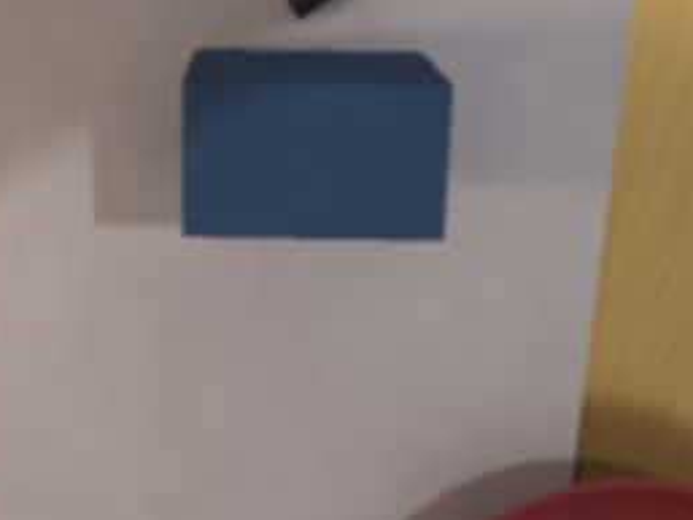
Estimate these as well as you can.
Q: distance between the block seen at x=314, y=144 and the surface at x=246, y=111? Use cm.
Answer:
2.2 cm.
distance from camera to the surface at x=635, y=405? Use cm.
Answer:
47.0 cm.
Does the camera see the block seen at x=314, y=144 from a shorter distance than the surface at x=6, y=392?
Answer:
Yep.
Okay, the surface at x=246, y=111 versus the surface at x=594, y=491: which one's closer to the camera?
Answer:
The surface at x=246, y=111.
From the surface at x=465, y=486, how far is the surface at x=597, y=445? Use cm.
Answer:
5.3 cm.
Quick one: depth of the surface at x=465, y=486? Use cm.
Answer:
47.4 cm.
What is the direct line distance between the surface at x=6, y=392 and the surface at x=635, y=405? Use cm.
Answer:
23.8 cm.
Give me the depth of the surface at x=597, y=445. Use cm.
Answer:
47.4 cm.
